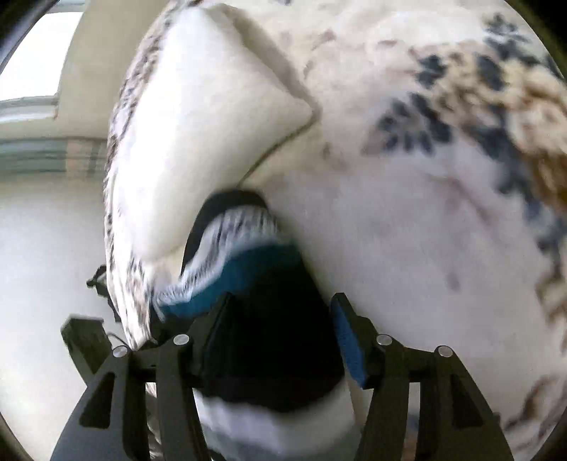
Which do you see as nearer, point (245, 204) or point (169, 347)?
point (169, 347)

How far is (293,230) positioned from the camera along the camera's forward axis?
0.148 meters

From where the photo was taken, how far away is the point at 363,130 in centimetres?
11.3

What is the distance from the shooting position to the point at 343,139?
122 millimetres

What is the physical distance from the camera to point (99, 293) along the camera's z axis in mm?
1150

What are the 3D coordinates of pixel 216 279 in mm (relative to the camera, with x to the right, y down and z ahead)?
(-38, 23, 126)

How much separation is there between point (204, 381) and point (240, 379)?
0.140 ft

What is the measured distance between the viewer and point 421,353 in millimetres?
65

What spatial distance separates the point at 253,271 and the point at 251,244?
16 mm

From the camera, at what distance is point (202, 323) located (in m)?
0.086

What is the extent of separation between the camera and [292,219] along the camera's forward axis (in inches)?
5.80

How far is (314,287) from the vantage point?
0.130 metres

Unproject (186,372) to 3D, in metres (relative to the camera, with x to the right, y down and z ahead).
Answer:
(-0.033, 0.046, 0.061)

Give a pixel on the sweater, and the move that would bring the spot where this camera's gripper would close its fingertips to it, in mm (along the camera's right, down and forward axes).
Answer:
(254, 284), offset (-15, -13, -13)

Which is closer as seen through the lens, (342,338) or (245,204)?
(342,338)

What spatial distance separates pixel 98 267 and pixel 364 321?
1824 mm

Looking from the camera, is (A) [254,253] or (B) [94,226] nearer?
(A) [254,253]

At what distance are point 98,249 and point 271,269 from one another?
5.947 feet
